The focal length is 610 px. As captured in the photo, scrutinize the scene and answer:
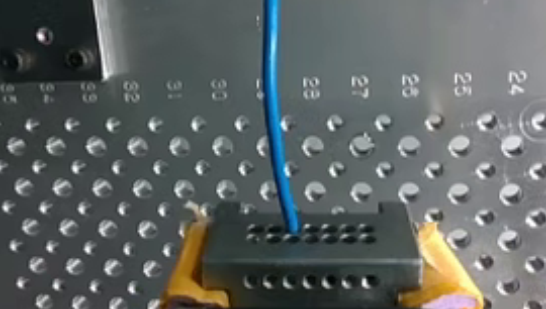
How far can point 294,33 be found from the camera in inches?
9.64

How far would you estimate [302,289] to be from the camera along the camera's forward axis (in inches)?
4.68

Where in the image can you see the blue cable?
(269,51)

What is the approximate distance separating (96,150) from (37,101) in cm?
3.4

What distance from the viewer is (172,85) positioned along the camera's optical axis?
26.3 centimetres

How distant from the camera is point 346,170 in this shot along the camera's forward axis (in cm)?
25.5

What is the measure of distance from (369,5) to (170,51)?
0.279ft

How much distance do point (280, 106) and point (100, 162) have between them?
0.292 feet

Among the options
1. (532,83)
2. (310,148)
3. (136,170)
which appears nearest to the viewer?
(532,83)

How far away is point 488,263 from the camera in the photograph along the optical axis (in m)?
0.25

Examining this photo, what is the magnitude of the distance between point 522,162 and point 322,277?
0.494 feet

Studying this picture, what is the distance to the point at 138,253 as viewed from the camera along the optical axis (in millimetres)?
290

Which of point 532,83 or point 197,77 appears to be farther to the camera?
point 197,77

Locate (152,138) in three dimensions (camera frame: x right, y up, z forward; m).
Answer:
(-0.053, 0.007, 0.272)

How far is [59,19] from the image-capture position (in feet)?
0.86

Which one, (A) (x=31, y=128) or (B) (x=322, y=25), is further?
(A) (x=31, y=128)

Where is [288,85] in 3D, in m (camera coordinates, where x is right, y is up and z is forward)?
(0.006, 0.028, 0.251)

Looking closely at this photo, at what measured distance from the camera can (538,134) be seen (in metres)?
0.23
